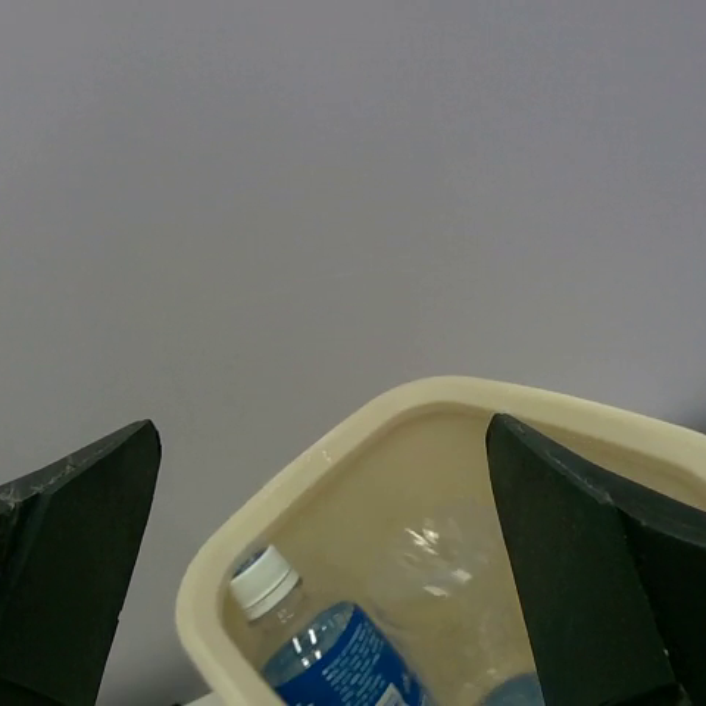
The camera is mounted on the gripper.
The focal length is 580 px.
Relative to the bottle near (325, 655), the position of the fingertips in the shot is higher.
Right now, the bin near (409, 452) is 19.7 cm from the gripper tips.
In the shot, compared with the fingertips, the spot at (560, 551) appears lower.
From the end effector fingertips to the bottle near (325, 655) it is 16.6 cm.
